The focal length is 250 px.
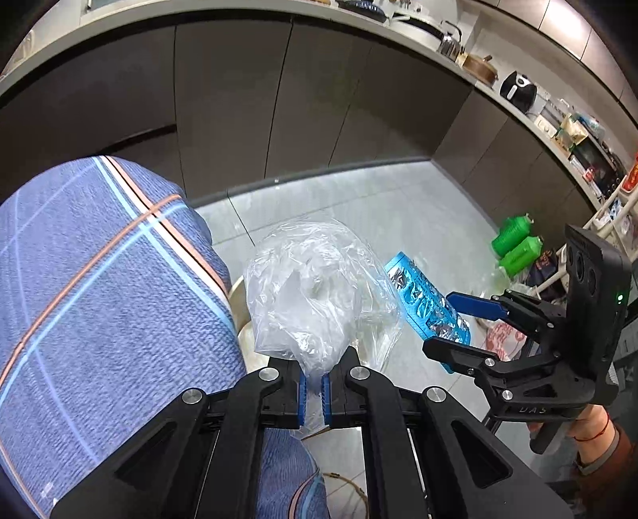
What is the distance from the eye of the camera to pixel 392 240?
1038mm

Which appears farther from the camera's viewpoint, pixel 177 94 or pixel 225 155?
pixel 225 155

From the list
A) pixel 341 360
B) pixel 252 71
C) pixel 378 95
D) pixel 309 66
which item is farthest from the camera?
pixel 378 95

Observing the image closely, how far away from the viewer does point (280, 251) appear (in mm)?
112

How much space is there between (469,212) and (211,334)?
1.707 m

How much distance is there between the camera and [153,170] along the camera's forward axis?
627 millimetres

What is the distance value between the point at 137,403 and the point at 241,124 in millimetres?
818

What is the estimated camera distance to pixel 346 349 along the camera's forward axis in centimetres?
9.3

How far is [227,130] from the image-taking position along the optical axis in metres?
0.676

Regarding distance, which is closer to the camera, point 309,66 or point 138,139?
point 138,139

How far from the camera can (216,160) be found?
0.757 metres

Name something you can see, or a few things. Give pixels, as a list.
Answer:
- blue plaid cloth [100,300]
- crumpled clear plastic bag [315,296]

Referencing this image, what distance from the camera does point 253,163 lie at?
86.6cm

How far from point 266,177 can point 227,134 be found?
0.302 meters

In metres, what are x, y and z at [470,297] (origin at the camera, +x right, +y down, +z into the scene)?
(0.138, 0.025, 0.182)

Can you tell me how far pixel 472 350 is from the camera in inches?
4.95

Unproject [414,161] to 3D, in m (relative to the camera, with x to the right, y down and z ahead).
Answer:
(0.706, -0.749, 1.491)

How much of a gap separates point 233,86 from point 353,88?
478 millimetres
